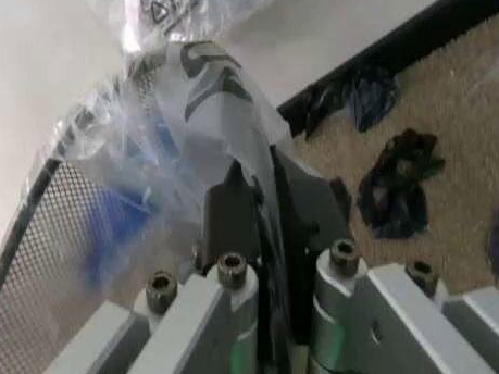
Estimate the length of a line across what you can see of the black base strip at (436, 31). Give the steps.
Actual size ≈ 4.7 cm
Edge pixels: (422, 10), (445, 43)
Apparent size = √((445 − 422)² + (43 − 10)²) = 40 px
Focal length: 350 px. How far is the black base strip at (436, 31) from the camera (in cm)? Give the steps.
Depth = focal length × actual size ÷ apparent size = 350 × 4.7 ÷ 40 = 41.1 cm
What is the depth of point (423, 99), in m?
0.43
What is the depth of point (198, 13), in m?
0.34
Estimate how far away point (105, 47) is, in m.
0.46
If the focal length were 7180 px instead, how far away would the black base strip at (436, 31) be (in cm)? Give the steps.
Depth = focal length × actual size ÷ apparent size = 7180 × 4.7 ÷ 40 = 843.6 cm
